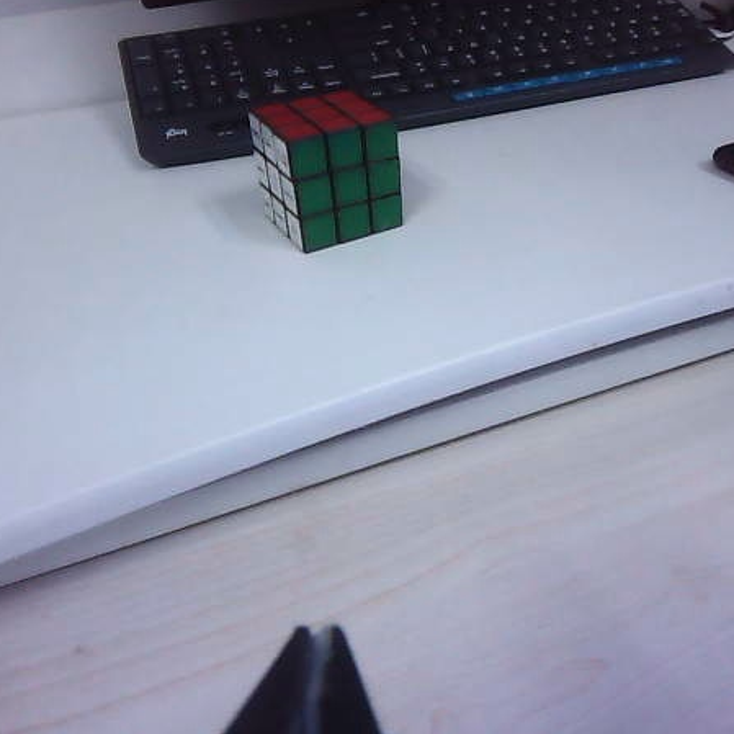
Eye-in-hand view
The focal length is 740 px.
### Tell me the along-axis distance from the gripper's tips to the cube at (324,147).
About 0.284 m.

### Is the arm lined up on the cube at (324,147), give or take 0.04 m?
Yes.

